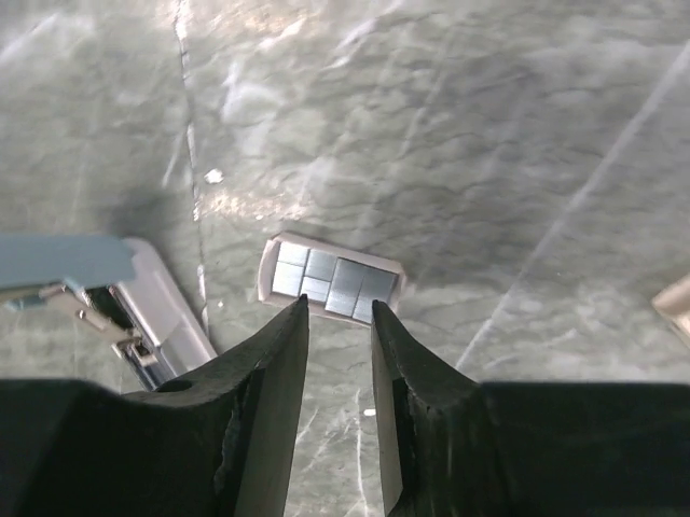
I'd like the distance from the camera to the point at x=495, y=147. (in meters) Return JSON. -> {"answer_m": 0.168}
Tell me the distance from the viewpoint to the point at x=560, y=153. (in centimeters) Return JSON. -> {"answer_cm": 16.7}
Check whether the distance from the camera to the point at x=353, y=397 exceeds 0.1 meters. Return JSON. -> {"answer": true}
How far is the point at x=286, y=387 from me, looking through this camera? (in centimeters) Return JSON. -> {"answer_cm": 10.0}
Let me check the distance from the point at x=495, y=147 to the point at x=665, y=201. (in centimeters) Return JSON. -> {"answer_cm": 7.6}
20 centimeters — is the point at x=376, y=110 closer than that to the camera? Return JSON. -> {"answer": true}
